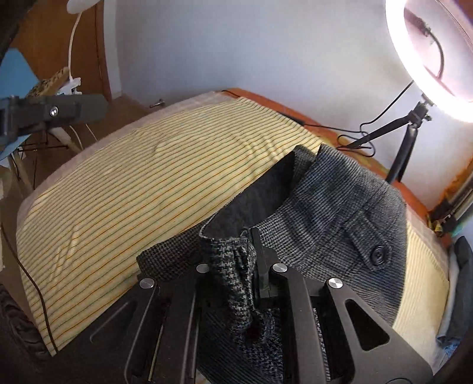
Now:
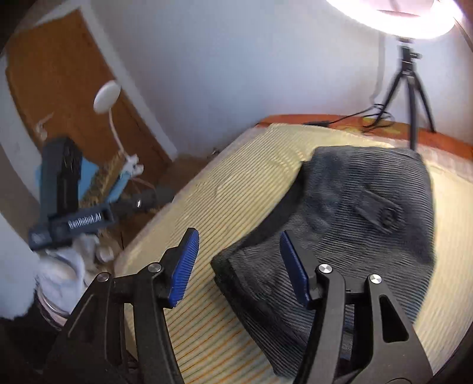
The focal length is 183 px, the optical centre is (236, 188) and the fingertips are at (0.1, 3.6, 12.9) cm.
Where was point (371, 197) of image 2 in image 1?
[367, 228]
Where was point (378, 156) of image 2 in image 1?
[382, 187]
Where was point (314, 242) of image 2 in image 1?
[296, 260]
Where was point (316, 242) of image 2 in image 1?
[298, 260]
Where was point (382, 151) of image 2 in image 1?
[386, 184]
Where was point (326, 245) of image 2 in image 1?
[308, 267]
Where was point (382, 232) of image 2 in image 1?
[369, 268]
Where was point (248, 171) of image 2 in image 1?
[202, 137]
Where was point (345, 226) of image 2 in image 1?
[333, 251]
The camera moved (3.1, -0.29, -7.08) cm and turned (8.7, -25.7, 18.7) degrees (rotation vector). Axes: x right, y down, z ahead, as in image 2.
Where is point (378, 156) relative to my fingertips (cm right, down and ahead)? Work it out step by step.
In image 1: (382, 187)
Lens distortion: large, but it has little effect on this depth
Without the rotation = (382, 187) rotated by (-8.7, 25.7, -18.7) degrees = (595, 122)
Parallax in x = 595 - 378 = 217 px
Pixels from centre = 595 - 236 = 359 px
Depth = (focal length * move right - pixels from centre * move ahead) / parallax = (183 * 3.1 - 359 * (-7.08)) / 217 = (567.3 - (-2541.72)) / 217 = 3109.02 / 217 = 14.3 cm
Right of the camera ~ 14.4 cm
Down from the camera ~ -3.2 cm
Offset = (right, down, depth) - fingertips = (14.4, -3.2, 14.3) - (0.1, 3.6, 12.9) = (14.3, -6.8, 1.4) cm
Between the fingers? no
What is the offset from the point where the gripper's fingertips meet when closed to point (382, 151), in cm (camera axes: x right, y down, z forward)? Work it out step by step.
In image 1: (386, 184)
Lens distortion: large, but it has little effect on this depth
Without the rotation = (386, 184) rotated by (-8.7, 25.7, -18.7) degrees = (603, 114)
Parallax in x = 603 - 382 = 221 px
Pixels from centre = 603 - 236 = 367 px
Depth = (focal length * move right - pixels from centre * move ahead) / parallax = (183 * 3.1 - 367 * (-7.08)) / 221 = (567.3 - (-2598.36)) / 221 = 3165.66 / 221 = 14.3 cm
Right of the camera ~ 15.2 cm
Down from the camera ~ -3.8 cm
Offset = (right, down, depth) - fingertips = (15.2, -3.8, 14.3) - (0.1, 3.6, 12.9) = (15.1, -7.4, 1.4) cm
Between the fingers? no
